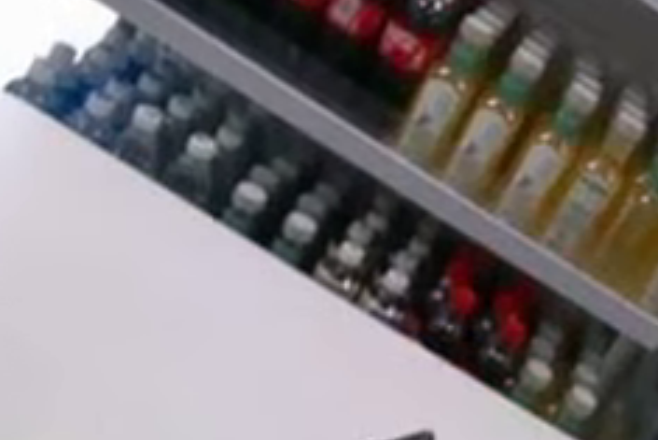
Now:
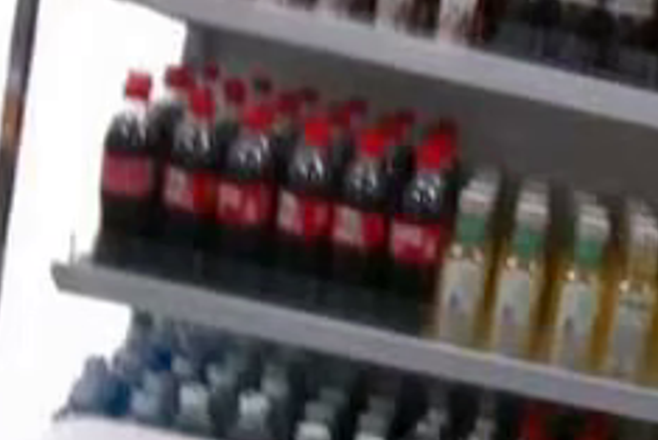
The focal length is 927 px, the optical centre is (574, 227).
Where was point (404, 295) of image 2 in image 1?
[379, 96]
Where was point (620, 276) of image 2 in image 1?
[591, 154]
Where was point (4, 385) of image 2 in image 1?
out of view
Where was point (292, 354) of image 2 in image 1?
[258, 114]
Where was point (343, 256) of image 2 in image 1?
[332, 35]
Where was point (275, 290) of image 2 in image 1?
[256, 45]
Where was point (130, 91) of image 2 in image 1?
out of view
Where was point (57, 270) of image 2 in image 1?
out of view
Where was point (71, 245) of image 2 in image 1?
out of view
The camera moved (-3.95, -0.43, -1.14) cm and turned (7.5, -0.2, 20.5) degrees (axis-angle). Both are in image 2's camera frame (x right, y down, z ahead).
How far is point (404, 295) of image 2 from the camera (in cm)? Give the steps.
Same point in image 1: (379, 96)
Lens distortion: small
Corrected for the turn = (379, 96) rotated by (-7.5, 0.2, -20.5) degrees = (371, 291)
Shift in x = 371 - 404 = -33 px
Pixels from centre = 371 - 574 = -203 px
Depth = (focal length * move right - pixels from centre * move ahead) / shift = (927 * (-3.95) - (-203) * (-1.14)) / (-33) = (-3661.65 - 231.42) / (-33) = -3893.07 / (-33) = 118.0 cm
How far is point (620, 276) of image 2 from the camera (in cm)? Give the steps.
Same point in image 1: (591, 154)
Lens distortion: small
Corrected for the turn = (591, 154) rotated by (-7.5, 0.2, -20.5) degrees = (589, 271)
Shift in x = 589 - 620 = -31 px
Pixels from centre = 589 - 574 = 15 px
Depth = (focal length * move right - pixels from centre * move ahead) / shift = (927 * (-3.95) - 15 * (-1.14)) / (-31) = (-3661.65 - (-17.1)) / (-31) = -3644.55 / (-31) = 117.6 cm
